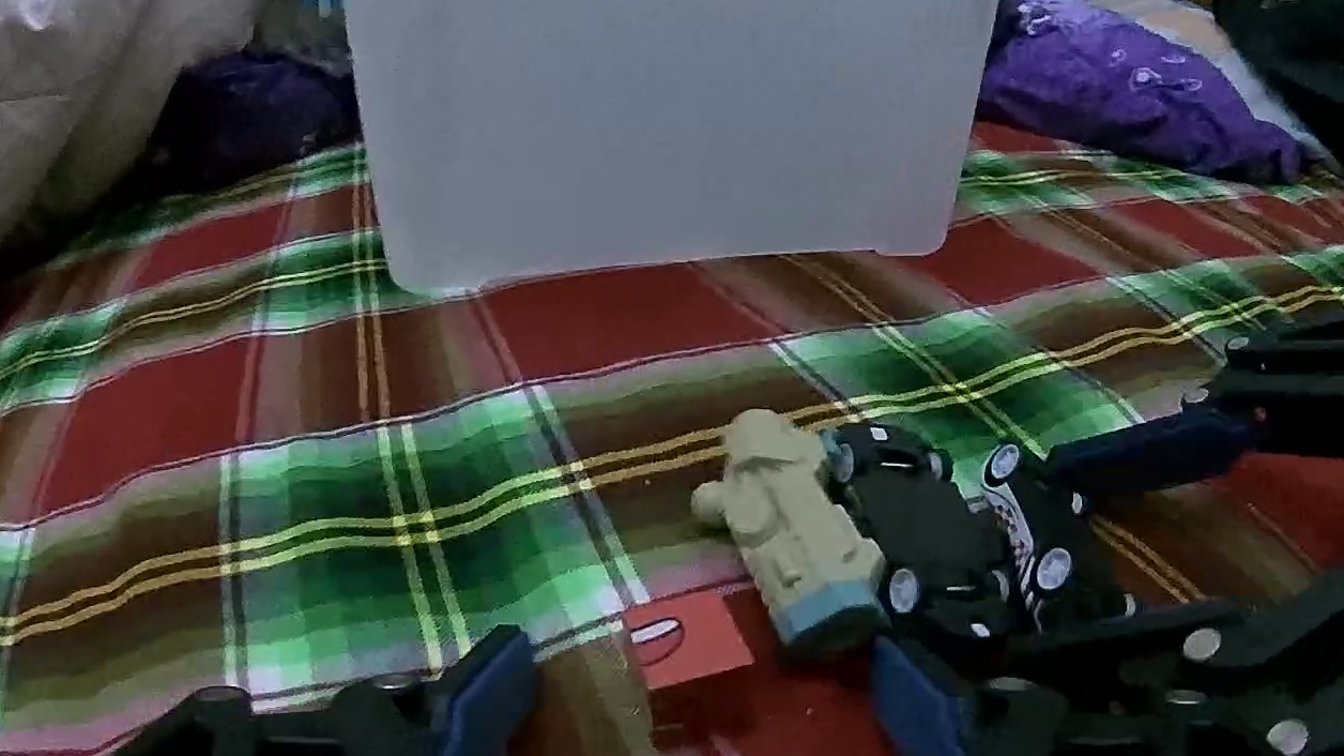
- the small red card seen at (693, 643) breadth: 2 centimeters
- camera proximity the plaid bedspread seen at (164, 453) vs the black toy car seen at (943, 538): the black toy car
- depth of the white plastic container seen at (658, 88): 26 centimeters
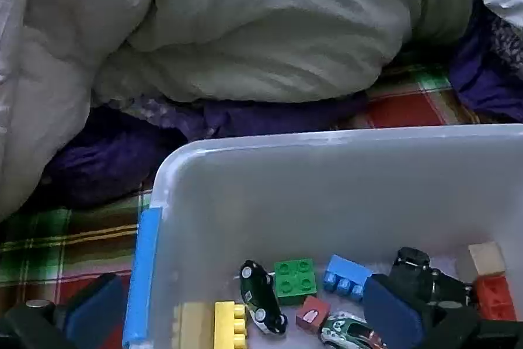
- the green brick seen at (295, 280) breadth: 3 centimeters
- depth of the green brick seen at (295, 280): 33 centimeters
